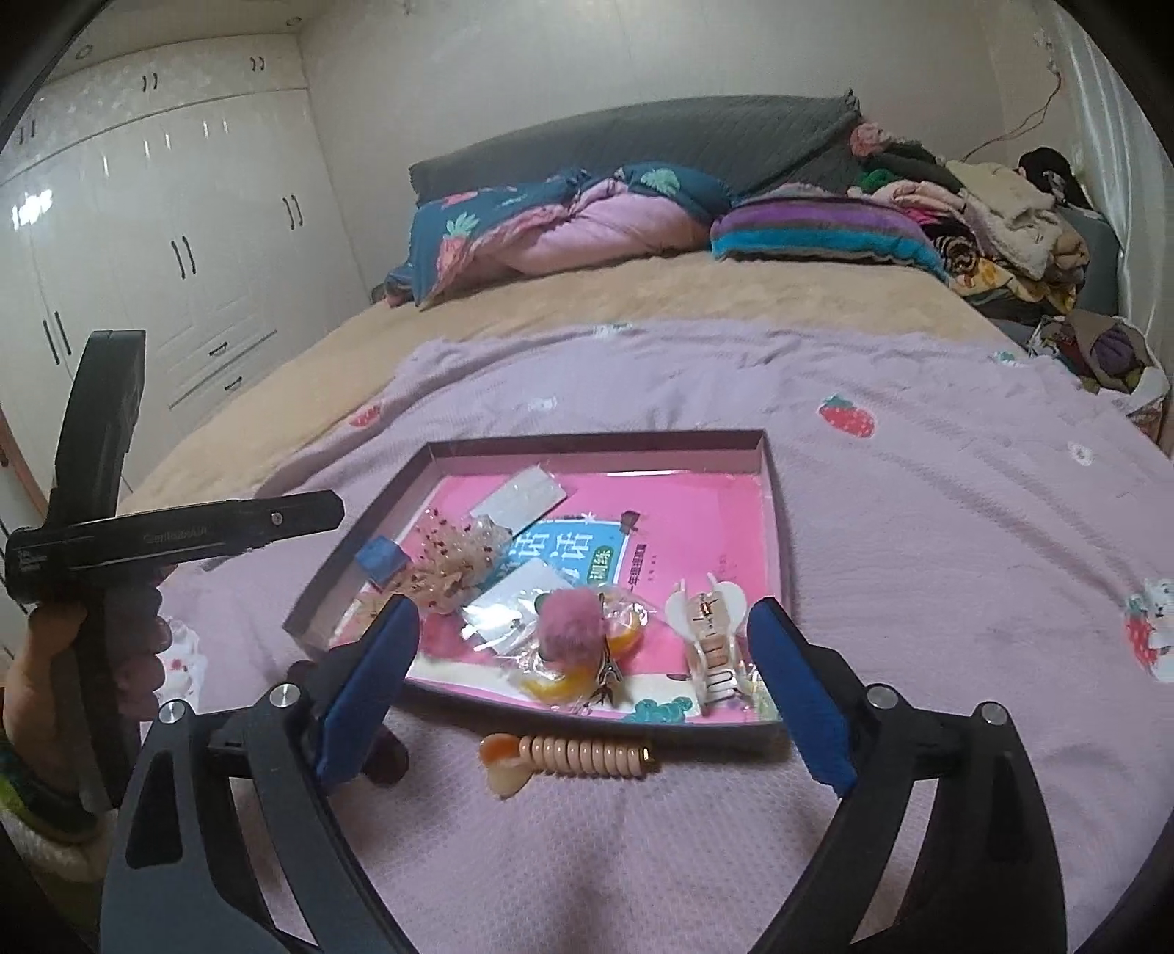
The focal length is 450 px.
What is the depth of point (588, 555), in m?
0.298
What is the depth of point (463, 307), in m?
1.109
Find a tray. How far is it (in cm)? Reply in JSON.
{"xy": [703, 492], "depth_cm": 33.0}
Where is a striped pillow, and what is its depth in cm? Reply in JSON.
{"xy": [792, 220], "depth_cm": 87.6}
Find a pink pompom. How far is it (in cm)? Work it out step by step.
Location: (569, 617)
Endpoints: (571, 588), (571, 665)
Size in the image = 665 − 588 = 77 px
Physical size ≈ 3.7 cm
Depth = focal length × physical size / size in the image = 450 × 3.7 / 77 = 21.6 cm
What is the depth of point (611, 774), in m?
0.175
